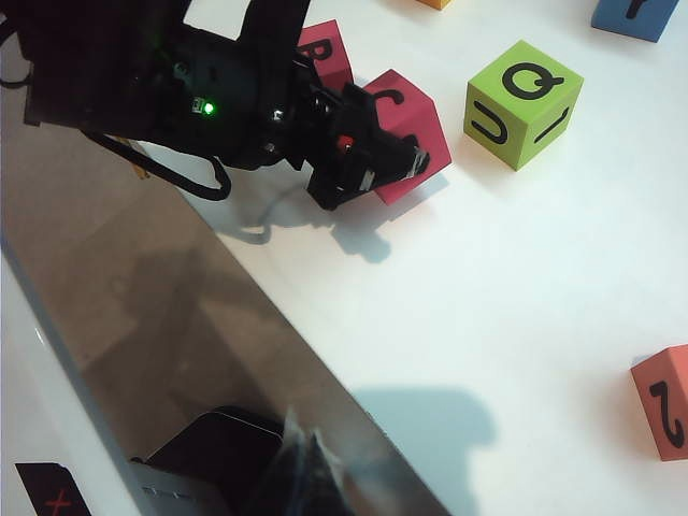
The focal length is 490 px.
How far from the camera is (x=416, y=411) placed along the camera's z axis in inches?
11.35

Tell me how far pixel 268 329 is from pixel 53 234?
69.2cm

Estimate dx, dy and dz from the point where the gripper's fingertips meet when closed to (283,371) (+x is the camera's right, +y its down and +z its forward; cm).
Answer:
(-13.9, 21.6, 98.0)

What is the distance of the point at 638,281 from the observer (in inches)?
11.83

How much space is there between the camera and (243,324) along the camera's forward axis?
3.732 feet

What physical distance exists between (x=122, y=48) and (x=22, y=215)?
1468 millimetres

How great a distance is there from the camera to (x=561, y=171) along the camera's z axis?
339 mm

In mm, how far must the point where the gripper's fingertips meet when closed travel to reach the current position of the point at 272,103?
174

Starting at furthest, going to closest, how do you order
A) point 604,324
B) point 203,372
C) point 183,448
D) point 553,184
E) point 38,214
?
point 38,214 → point 203,372 → point 183,448 → point 553,184 → point 604,324

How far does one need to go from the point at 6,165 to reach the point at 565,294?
168.0 cm

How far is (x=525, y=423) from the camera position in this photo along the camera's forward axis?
0.277 meters

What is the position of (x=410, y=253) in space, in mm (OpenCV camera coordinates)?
(41, -2, 331)

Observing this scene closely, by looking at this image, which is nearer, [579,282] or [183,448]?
[579,282]

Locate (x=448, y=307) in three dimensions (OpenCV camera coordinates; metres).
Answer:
(0.063, 0.033, 0.311)

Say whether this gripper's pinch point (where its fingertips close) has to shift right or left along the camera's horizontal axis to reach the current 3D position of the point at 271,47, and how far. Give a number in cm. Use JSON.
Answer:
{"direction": "left", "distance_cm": 2.7}

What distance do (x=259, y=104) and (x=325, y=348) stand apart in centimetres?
15.7

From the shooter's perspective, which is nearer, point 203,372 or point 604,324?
point 604,324

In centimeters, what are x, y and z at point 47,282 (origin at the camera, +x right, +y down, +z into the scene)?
(-78.3, 6.7, 127.3)

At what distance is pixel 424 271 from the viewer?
324 millimetres

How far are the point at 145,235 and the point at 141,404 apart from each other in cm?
43.4

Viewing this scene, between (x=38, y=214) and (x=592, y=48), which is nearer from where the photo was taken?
(x=592, y=48)

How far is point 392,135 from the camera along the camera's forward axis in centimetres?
26.8

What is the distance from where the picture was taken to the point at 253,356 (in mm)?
1101

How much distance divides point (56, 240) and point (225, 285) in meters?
0.520

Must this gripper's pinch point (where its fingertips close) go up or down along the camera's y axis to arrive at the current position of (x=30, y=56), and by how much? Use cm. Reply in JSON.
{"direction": "up", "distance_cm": 10.6}

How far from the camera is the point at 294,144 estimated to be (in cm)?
23.9

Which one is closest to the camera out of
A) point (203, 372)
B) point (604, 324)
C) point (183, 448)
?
point (604, 324)
